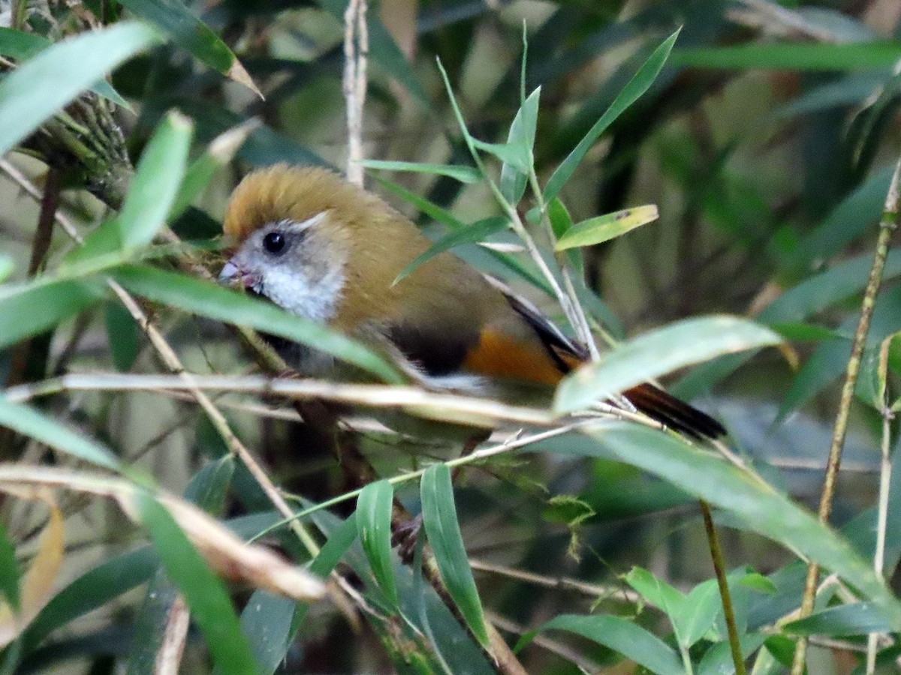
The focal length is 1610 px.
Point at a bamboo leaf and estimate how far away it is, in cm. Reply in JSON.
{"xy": [658, 357], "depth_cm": 26.4}
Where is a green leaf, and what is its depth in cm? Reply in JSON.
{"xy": [248, 314], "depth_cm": 27.5}
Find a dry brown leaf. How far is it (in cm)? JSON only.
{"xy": [237, 553], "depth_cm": 26.7}
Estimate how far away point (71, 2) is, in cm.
38.4
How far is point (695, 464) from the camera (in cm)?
27.7
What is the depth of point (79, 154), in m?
0.382
